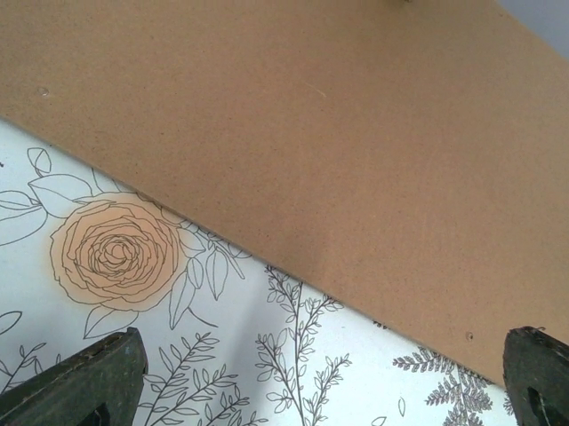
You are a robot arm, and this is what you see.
* **closer: the spot at column 473, row 124 or the spot at column 306, row 139:** the spot at column 306, row 139
* **the spot at column 532, row 104 z distance from camera:** 27.4 centimeters
* **camera-to-spot at column 306, row 22 distance:** 20.9 centimeters
* **farthest of the spot at column 92, row 352 and the spot at column 26, row 130:** the spot at column 26, row 130
